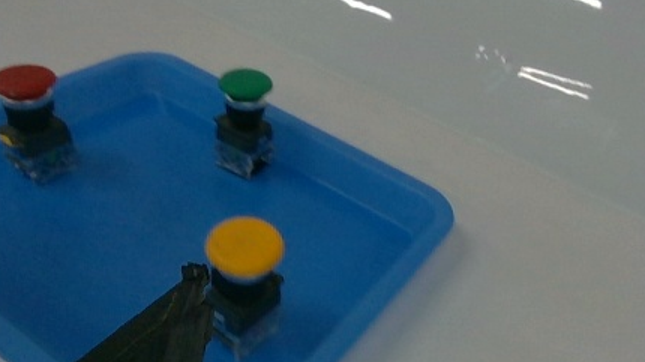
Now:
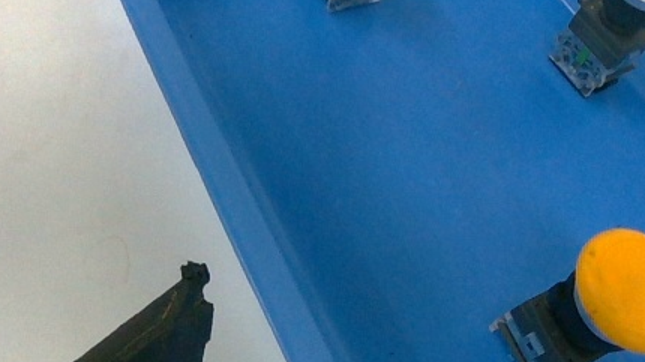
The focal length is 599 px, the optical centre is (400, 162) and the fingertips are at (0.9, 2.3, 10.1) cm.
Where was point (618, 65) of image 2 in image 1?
[257, 150]
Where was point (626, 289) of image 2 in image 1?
[235, 245]
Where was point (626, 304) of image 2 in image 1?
[237, 252]
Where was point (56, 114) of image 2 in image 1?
out of view
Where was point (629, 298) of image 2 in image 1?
[238, 249]
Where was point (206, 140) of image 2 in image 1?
out of view
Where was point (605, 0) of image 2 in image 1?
[228, 114]
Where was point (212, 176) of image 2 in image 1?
out of view
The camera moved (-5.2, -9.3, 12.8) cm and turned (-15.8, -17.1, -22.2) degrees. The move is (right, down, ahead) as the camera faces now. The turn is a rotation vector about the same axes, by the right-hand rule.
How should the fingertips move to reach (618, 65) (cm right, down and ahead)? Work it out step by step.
In image 1: (257, 150)
Lens distortion: small
With the camera's turn undone = (257, 150) rotated by (15.8, 17.1, 22.2) degrees = (481, -36)
Disparity in x = 481 - 618 = -137 px
Pixels from centre = 481 - 400 = 81 px
Depth = (focal length * move right - pixels from centre * move ahead) / disparity = (599 * (-5.2) - 81 * 12.8) / (-137) = (-3114.8 - 1036.8) / (-137) = -4151.6 / (-137) = 30.3 cm
Right of the camera = (x - centre x) * depth / focal length = (618 - 400) * 30.3 / 599 = 11.0 cm
Down from the camera = (y - centre y) * depth / focal length = (65 - 162) * 30.3 / 599 = -4.9 cm
Offset = (right, down, depth) - fingertips = (11.0, -4.9, 30.3) - (0.9, 2.3, 10.1) = (10.1, -7.2, 20.2) cm
If I closed now, would that point be between the fingertips? no
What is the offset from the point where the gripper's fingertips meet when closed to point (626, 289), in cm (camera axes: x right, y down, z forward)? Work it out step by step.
In image 1: (235, 245)
Lens distortion: small
With the camera's turn undone = (235, 245) rotated by (15.8, 17.1, 22.2) degrees = (427, 49)
Disparity in y = 49 - 289 = -240 px
Pixels from centre = 49 - 162 = -113 px
Depth = (focal length * move down - pixels from centre * move ahead) / disparity = (599 * (-9.3) - (-113) * 12.8) / (-240) = (-5570.7 - (-1446.4)) / (-240) = -4124.3 / (-240) = 17.2 cm
Right of the camera = (x - centre x) * depth / focal length = (626 - 400) * 17.2 / 599 = 6.5 cm
Down from the camera = (y - centre y) * depth / focal length = (289 - 162) * 17.2 / 599 = 3.6 cm
Offset = (right, down, depth) - fingertips = (6.5, 3.6, 17.2) - (0.9, 2.3, 10.1) = (5.6, 1.3, 7.1) cm
If I closed now, would that point be between the fingertips? no
